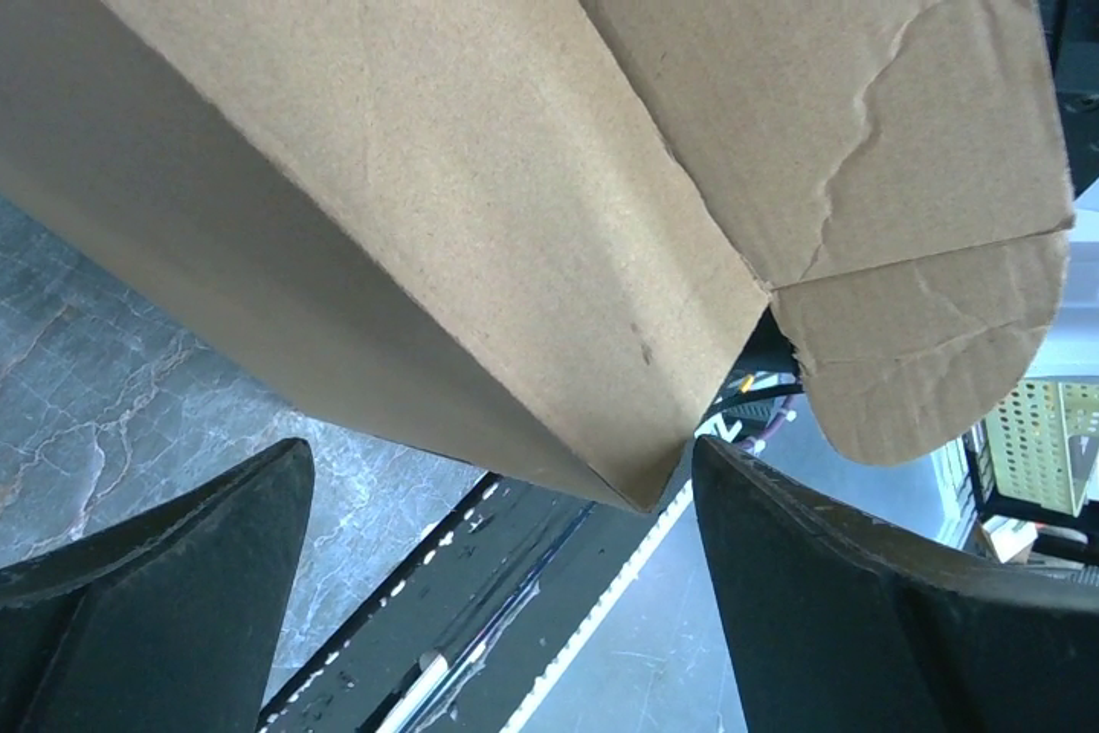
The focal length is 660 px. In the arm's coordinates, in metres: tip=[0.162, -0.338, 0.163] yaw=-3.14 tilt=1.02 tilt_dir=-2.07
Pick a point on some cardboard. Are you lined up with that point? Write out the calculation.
Cardboard: pixel (418, 191)
Where the gripper would land if it went straight down: (499, 450)
Gap right in the picture ≈ -0.038 m
Gap up in the picture ≈ 0.048 m
Picture right, in the arm's axes = (cos(yaw), sin(yaw)) = (cos(-3.14), sin(-3.14)) = (-1.000, -0.002)
Picture up, in the arm's axes = (-sin(yaw), cos(yaw)) = (0.002, -1.000)
Move = gap right × picture right + gap up × picture up = -0.038 × (-1.000, -0.002) + 0.048 × (0.002, -1.000) = (0.038, -0.048) m
New position = tip + move = (0.162, -0.338) + (0.038, -0.048) = (0.200, -0.386) m
Distance to move = √(0.038² + (-0.048)²) = 0.061 m
Lined up (within 0.02 m)? 0.061 ≥ 0.02, so no
